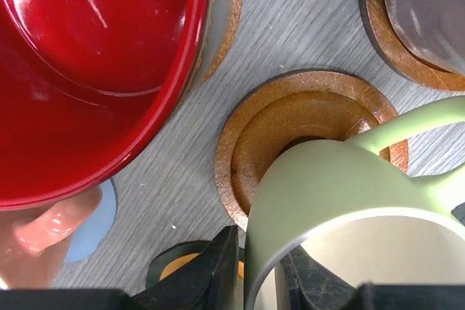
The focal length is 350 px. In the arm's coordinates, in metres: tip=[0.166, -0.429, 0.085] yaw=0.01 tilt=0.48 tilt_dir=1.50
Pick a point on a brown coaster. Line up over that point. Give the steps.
Brown coaster: pixel (274, 125)
Spot straight below the gripper: (253, 234)
Error right in the picture ≈ 0.013 m
Error up in the picture ≈ 0.035 m
Picture right, in the arm's axes = (cos(yaw), sin(yaw)) = (cos(0.01), sin(0.01)) = (1.000, 0.010)
Picture up, in the arm's axes = (-sin(yaw), cos(yaw)) = (-0.010, 1.000)
Move = error right × picture right + error up × picture up = 0.013 × (1.000, 0.010) + 0.035 × (-0.010, 1.000) = (0.013, 0.035) m
Target = tip + move = (0.166, -0.429) + (0.013, 0.035) = (0.179, -0.394) m
Distance to move = √(0.013² + 0.035²) = 0.037 m
Already lined up (within 0.02 m)? 0.037 ≥ 0.02, so no
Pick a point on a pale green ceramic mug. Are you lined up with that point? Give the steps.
Pale green ceramic mug: pixel (356, 190)
Spot straight below the gripper: (253, 234)
Error right in the picture ≈ 0.030 m
Error up in the picture ≈ 0.035 m
Picture right, in the arm's axes = (cos(yaw), sin(yaw)) = (cos(0.01), sin(0.01)) = (1.000, 0.010)
Picture up, in the arm's axes = (-sin(yaw), cos(yaw)) = (-0.010, 1.000)
Move = error right × picture right + error up × picture up = 0.030 × (1.000, 0.010) + 0.035 × (-0.010, 1.000) = (0.030, 0.035) m
Target = tip + move = (0.166, -0.429) + (0.030, 0.035) = (0.196, -0.394) m
Distance to move = √(0.030² + 0.035²) = 0.046 m
Lined up (within 0.02 m)? 0.046 ≥ 0.02, so no
